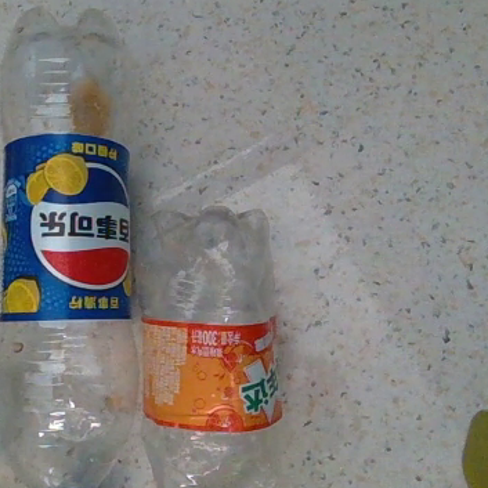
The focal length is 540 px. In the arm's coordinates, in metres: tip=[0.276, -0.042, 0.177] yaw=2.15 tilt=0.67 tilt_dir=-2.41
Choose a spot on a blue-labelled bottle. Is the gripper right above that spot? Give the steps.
Blue-labelled bottle: pixel (67, 349)
Where the gripper would land: (229, 391)
Error right in the picture: about -0.064 m
Error up in the picture: about 0.016 m
Picture right, in the arm's axes = (cos(yaw), sin(yaw)) = (cos(2.15), sin(2.15)) = (-0.547, 0.837)
Picture up, in the arm's axes = (-sin(yaw), cos(yaw)) = (-0.837, -0.547)
Move = error right * picture right + error up * picture up = -0.064 * (-0.547, 0.837) + 0.016 * (-0.837, -0.547) = (0.022, -0.062) m
Goal = tip + move = (0.276, -0.042) + (0.022, -0.062) = (0.298, -0.104) m
Distance to move = sqrt(0.022^2 + (-0.062)^2) = 0.066 m
Lined up (within 0.02 m)? 0.066 >= 0.02, so no
